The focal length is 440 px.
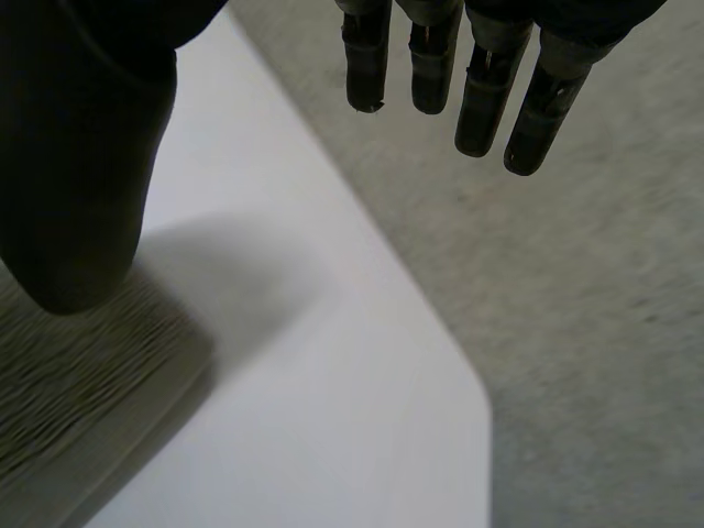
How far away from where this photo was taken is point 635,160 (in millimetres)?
447

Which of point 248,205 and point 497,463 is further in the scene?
point 497,463

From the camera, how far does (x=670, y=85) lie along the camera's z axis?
0.42 meters

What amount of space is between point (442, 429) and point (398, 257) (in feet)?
0.71

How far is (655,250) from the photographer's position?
466 mm

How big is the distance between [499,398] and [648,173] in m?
0.32

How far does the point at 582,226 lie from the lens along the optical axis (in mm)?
482

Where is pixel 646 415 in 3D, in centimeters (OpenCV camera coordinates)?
(36.1, 18.8, 51.9)

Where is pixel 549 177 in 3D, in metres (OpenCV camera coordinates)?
(0.223, -0.092, 0.478)

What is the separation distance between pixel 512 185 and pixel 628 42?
6.75 inches

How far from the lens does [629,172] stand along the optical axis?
17.78 inches

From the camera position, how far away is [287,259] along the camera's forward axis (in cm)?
37.9

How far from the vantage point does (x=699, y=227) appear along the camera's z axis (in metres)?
0.45

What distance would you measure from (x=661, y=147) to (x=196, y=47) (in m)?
0.48

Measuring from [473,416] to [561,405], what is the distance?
13.6cm

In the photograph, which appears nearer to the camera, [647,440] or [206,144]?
[206,144]

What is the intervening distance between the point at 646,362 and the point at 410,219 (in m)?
0.32

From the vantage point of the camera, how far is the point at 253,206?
0.38 m

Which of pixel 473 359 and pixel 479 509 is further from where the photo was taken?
pixel 473 359

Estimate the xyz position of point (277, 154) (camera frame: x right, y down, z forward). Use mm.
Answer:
(-73, -110, 451)

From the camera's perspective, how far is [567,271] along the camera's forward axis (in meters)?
0.50
